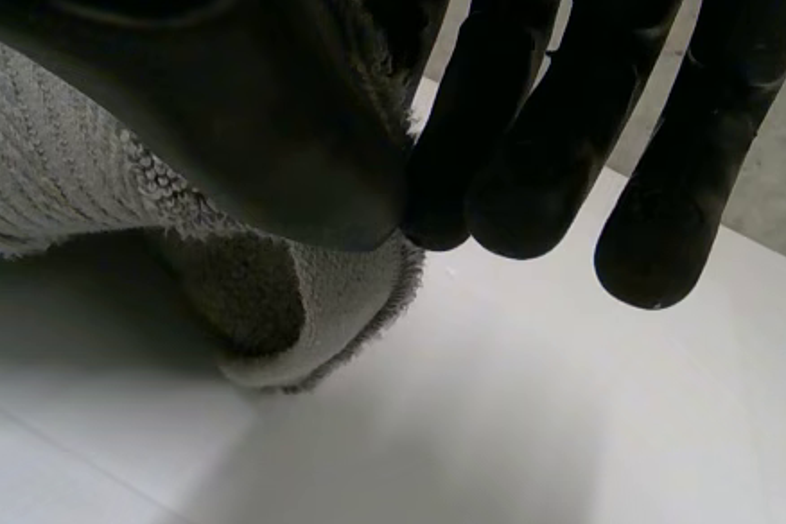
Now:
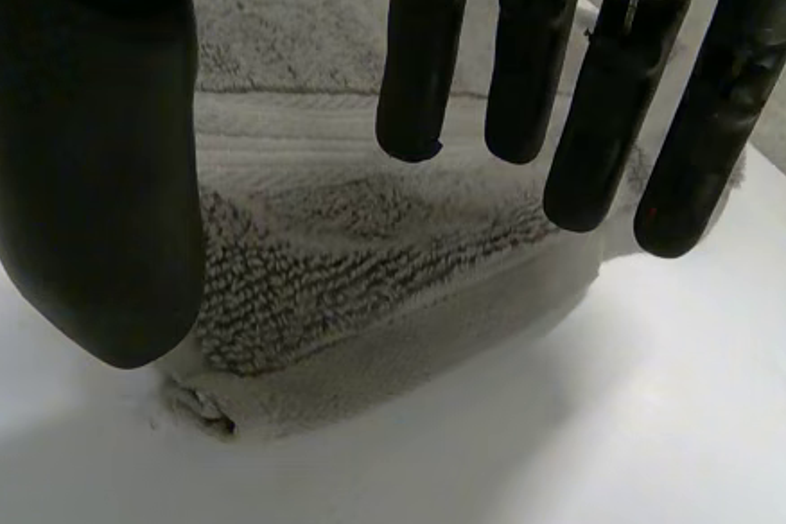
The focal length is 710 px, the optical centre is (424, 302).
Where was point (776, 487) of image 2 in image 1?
[438, 376]
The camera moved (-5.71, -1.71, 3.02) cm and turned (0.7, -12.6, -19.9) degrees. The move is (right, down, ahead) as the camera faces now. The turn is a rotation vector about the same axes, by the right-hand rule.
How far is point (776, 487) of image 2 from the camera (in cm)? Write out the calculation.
Match in image 1: (438, 376)
Lens distortion: small
Without the rotation = (438, 376) rotated by (-0.7, 12.6, 19.9) degrees = (566, 414)
Parallax in x = 566 − 776 = -210 px
Pixels from centre = 566 − 424 = 142 px
Depth = (focal length × move right − pixels from centre × move ahead) / parallax = (710 × (-5.71) − 142 × 3.02) / (-210) = (-4054.1 − 428.84) / (-210) = -4482.94 / (-210) = 21.3 cm
